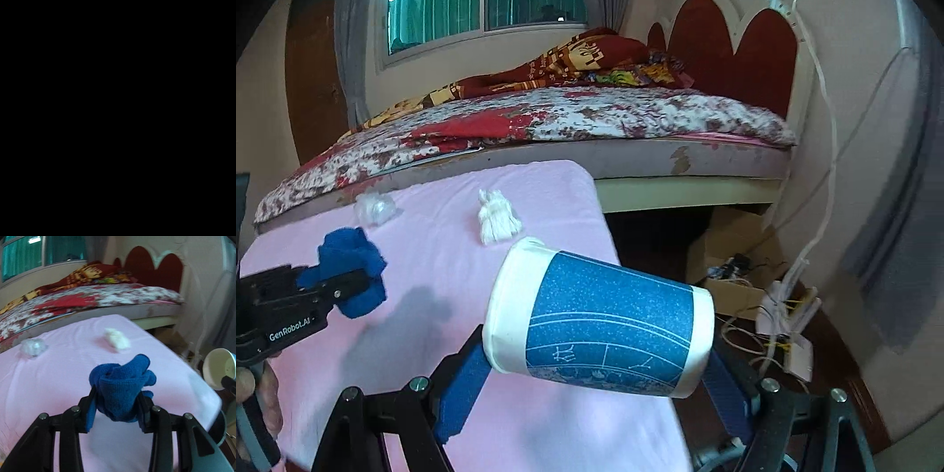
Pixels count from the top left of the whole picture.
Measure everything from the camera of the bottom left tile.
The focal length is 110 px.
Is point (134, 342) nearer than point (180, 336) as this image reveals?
Yes

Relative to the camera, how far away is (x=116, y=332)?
30.4cm

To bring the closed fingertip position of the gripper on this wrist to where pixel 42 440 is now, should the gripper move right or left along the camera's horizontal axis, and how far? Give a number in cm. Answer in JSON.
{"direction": "left", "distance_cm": 4.1}

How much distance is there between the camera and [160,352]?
30.1 cm

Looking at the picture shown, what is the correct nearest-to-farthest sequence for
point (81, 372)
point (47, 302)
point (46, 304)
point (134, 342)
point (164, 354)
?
1. point (81, 372)
2. point (164, 354)
3. point (134, 342)
4. point (46, 304)
5. point (47, 302)

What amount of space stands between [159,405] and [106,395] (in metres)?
0.146

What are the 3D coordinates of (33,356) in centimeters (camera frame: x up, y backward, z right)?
(-0.5, -27.5, -26.2)

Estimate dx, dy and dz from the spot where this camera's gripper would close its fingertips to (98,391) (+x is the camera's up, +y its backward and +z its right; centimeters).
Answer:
(0.6, 2.8, -1.6)

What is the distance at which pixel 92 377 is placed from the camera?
121mm

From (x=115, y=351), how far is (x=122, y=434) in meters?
0.205

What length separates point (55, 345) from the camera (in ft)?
1.042

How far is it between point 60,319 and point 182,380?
0.506 metres

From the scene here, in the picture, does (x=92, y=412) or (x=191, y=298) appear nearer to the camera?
(x=92, y=412)

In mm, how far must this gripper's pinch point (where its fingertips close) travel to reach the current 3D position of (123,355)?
166

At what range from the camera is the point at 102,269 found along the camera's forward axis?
1.022 m

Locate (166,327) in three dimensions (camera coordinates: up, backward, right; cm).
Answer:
(25.6, -95.9, 45.3)

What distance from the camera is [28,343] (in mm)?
246

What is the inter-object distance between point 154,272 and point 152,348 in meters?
1.109

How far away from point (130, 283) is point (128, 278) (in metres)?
0.090

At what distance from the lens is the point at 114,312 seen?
552mm

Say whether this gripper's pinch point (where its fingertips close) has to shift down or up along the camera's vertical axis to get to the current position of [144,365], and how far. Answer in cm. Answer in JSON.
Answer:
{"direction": "up", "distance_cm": 3.2}

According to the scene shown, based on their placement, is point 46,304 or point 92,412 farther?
point 46,304

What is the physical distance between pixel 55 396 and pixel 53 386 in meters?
0.029

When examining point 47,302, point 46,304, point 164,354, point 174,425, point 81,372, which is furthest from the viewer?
point 47,302

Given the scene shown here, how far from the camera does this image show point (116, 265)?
1.422m

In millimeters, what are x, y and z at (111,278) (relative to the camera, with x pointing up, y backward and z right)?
(891, -1084, -74)

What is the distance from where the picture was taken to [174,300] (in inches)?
29.14
